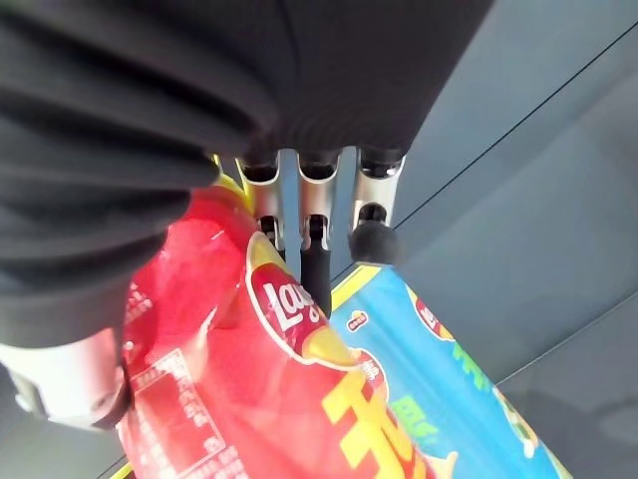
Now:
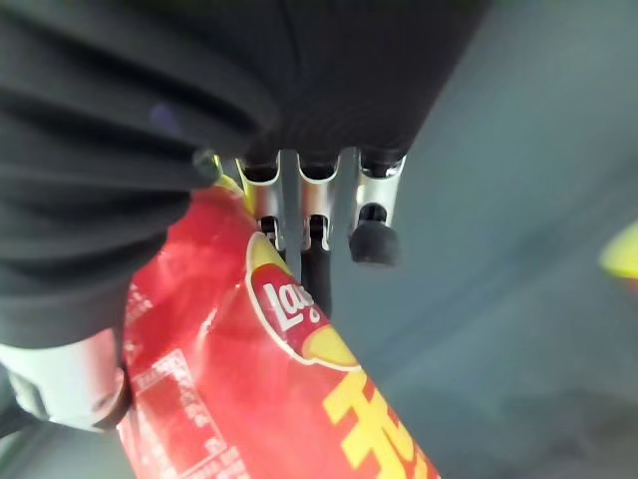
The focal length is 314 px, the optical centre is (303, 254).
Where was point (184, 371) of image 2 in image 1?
moved
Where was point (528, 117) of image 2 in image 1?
out of view
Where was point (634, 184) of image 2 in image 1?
out of view
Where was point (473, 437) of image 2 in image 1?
[571, 297]
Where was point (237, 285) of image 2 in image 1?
moved
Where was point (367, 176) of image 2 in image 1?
on the gripper
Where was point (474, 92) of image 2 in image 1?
out of view
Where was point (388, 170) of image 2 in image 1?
on the gripper
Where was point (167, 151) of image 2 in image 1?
on the gripper
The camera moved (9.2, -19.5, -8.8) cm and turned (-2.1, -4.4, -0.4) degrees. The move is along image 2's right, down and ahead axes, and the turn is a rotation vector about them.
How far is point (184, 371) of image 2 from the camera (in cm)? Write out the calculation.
Same point in image 1: it moved, so can't triangulate
Depth by eye ~ 9.0 cm
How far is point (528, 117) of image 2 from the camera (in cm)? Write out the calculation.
Same point in image 1: out of view, so can't triangulate
Depth by eye ~ 33.6 cm
